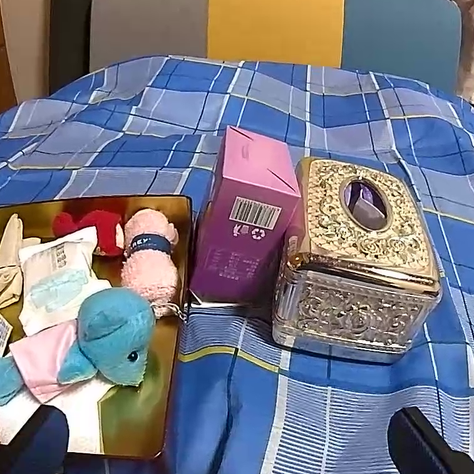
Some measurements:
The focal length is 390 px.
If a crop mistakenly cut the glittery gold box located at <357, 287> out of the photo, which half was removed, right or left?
right
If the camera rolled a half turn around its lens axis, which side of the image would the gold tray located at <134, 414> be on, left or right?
right
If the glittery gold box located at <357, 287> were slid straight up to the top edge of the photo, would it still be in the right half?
yes
